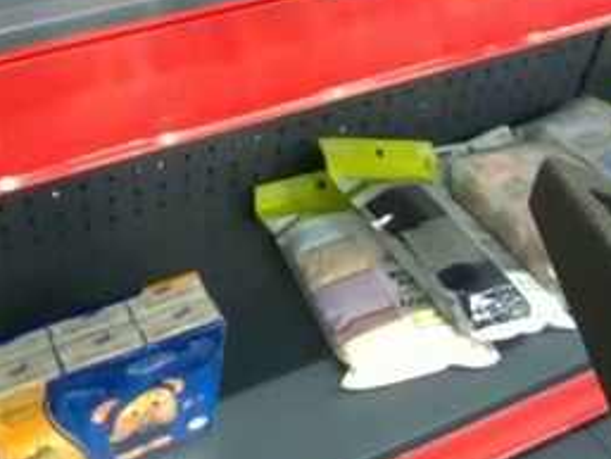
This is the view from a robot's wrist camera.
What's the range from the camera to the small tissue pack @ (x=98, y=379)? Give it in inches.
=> 19.0 inches
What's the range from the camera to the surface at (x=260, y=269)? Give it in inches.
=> 28.9 inches
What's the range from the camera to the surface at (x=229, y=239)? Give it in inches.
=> 30.0 inches
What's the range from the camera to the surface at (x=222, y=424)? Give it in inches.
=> 24.3 inches
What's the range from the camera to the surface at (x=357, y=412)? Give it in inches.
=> 25.1 inches
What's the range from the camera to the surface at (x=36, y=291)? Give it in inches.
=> 27.1 inches
